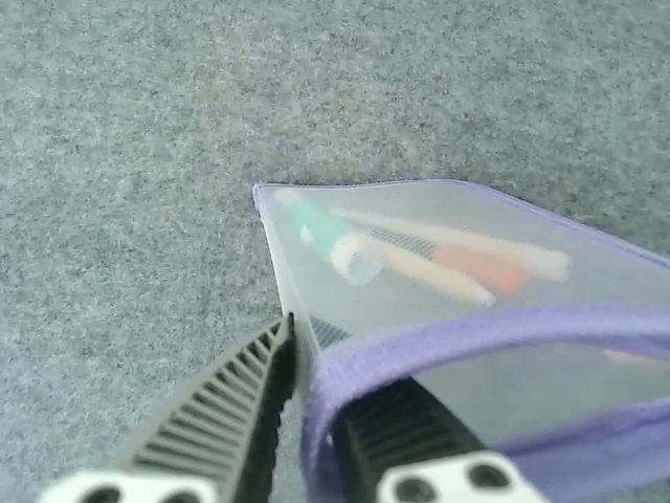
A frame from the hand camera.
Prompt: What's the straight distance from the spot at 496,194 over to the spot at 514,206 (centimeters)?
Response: About 1.6 centimeters

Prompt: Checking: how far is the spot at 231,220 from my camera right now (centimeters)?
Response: About 28.7 centimeters

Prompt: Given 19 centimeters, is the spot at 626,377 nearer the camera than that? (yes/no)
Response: No

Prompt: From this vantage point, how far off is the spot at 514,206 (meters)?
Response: About 0.286 meters

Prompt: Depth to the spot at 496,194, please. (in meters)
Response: About 0.297 meters

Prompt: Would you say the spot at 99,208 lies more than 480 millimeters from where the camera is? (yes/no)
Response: No

